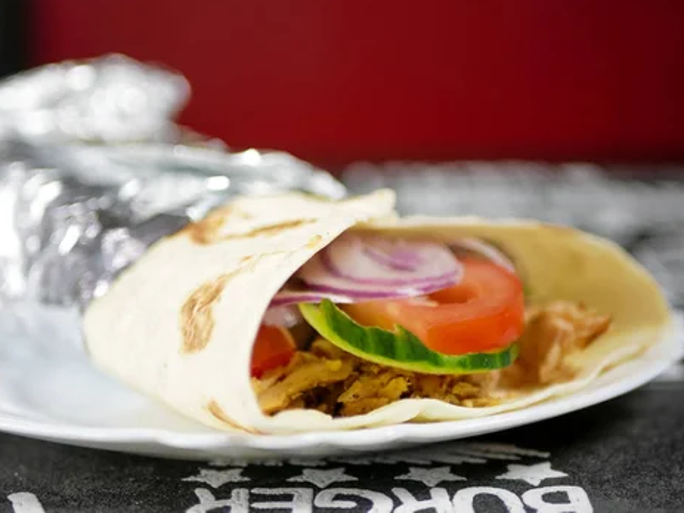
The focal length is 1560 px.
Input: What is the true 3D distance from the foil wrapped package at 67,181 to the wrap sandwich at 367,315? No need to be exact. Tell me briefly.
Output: Roughly 0.13 m in a straight line.
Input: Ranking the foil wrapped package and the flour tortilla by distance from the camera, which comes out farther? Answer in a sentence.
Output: The foil wrapped package is deeper.
